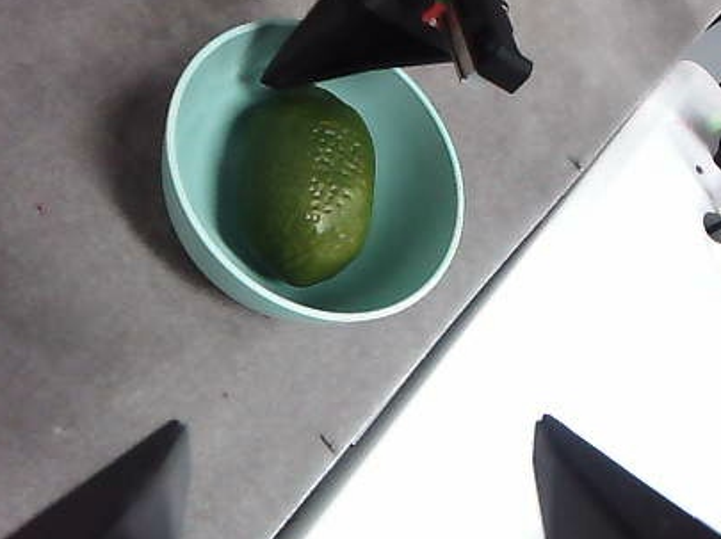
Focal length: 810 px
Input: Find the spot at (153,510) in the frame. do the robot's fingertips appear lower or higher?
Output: Higher
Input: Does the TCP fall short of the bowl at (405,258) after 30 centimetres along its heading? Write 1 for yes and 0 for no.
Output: 0
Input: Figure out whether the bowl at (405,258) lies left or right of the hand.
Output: Right
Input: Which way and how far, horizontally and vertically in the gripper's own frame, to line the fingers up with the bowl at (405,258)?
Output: 1.5 centimetres to the right, 4.7 centimetres down
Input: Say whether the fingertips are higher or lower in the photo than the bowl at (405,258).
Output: Lower
